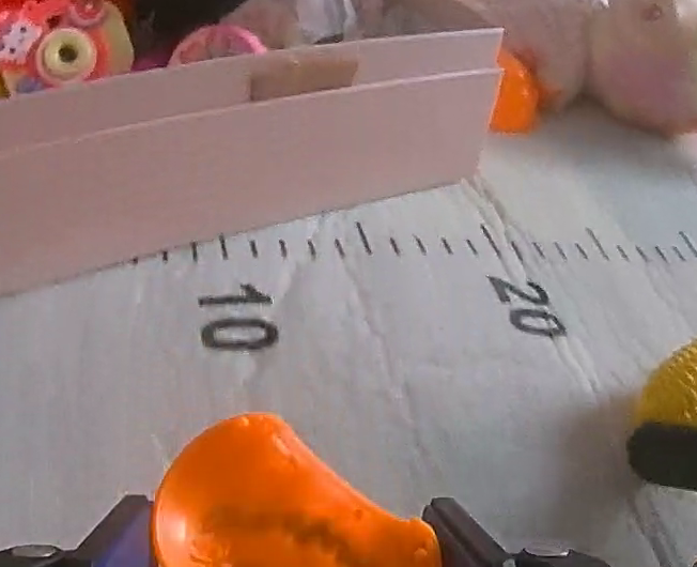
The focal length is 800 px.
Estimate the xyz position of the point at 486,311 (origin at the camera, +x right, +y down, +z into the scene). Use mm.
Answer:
(47, 9, 270)

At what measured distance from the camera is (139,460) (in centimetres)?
20.2

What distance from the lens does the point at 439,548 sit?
0.121 m

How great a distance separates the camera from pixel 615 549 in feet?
0.666

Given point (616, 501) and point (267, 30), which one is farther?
point (267, 30)

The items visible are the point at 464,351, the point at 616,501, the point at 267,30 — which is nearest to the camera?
the point at 616,501

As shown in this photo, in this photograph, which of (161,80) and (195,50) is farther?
(195,50)

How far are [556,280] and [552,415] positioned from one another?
0.223ft

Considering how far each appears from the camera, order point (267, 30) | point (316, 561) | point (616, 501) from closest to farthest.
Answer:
1. point (316, 561)
2. point (616, 501)
3. point (267, 30)

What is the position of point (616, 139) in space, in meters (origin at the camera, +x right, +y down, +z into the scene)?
(0.136, -0.073, 0.386)

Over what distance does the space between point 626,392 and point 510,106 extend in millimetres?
165

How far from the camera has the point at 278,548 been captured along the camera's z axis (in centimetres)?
12.0

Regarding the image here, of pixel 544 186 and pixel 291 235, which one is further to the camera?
pixel 544 186

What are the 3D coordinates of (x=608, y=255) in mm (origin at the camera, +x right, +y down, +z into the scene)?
(104, -12, 309)

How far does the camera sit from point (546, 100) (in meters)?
0.391

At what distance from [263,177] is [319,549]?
0.167 metres

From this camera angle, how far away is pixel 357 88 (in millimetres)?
265

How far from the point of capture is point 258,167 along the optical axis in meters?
0.263

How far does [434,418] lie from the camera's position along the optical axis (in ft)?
0.754

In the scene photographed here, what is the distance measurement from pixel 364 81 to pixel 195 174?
0.217ft

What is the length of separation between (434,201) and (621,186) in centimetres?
10.0

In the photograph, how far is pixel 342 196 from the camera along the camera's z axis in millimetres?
293

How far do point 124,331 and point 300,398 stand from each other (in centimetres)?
5.8
